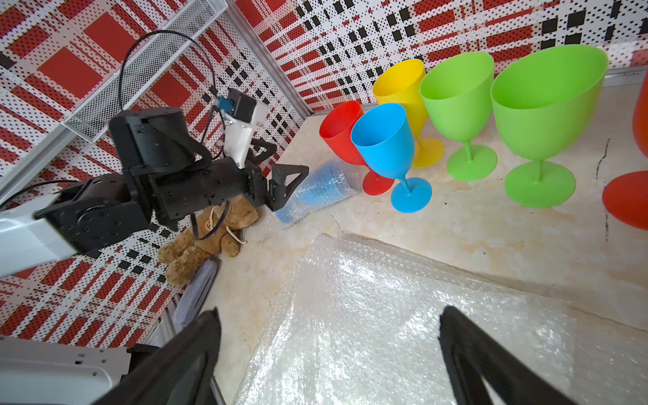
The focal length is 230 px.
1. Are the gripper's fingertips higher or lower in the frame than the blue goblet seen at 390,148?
The gripper's fingertips are lower in the frame.
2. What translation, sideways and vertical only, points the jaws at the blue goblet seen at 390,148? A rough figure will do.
Move the gripper 3 inches right and 0 inches up.
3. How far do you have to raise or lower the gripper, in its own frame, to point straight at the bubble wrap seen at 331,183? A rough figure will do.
The up/down offset of the bubble wrap seen at 331,183 from the tool axis, in the end effector's frame, is 4 inches down.
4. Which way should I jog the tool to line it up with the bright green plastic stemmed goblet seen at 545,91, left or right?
I'm going with right.
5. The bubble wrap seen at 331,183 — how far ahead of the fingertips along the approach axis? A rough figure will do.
Around 16 inches to go.
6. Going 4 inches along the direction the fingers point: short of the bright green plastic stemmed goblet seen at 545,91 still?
yep
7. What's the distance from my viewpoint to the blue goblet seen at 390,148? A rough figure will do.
About 12 inches.
